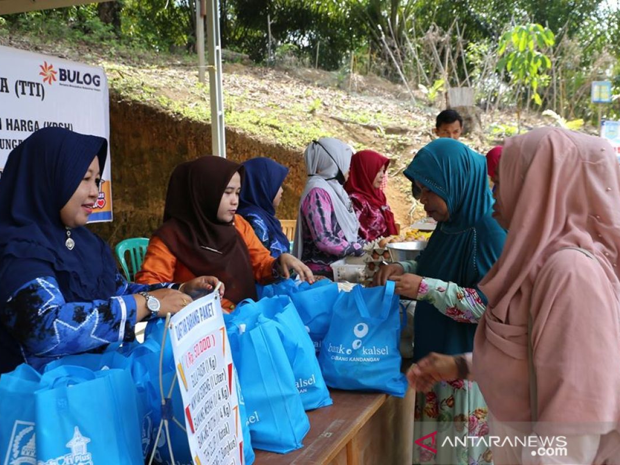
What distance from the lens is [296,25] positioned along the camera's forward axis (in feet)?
46.1

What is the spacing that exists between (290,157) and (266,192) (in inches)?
247

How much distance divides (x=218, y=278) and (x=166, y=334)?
116cm

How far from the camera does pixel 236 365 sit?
61.7 inches

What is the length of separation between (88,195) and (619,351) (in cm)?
148

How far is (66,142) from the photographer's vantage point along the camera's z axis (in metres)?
1.71

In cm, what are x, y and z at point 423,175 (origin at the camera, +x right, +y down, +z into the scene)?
(44, -22, 220)

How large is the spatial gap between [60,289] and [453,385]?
143cm

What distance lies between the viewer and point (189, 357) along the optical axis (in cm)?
122

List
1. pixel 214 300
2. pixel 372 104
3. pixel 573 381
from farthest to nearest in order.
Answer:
pixel 372 104 > pixel 214 300 > pixel 573 381

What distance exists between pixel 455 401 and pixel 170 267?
1281 millimetres

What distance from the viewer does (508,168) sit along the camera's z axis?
1.38 metres

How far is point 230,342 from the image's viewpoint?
1557 millimetres

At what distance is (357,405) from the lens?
76.0 inches

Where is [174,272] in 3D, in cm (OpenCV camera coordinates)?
(-59, 17, 249)

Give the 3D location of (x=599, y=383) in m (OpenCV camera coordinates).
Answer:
(0.57, 0.30, 1.13)

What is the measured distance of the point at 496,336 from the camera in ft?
4.40

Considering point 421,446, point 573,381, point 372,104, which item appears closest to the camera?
point 573,381

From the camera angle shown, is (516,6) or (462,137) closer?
(462,137)

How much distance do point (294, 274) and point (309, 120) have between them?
8.47m

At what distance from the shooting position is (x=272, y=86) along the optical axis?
1226 cm

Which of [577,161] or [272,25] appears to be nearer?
[577,161]

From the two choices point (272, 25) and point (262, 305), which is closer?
point (262, 305)
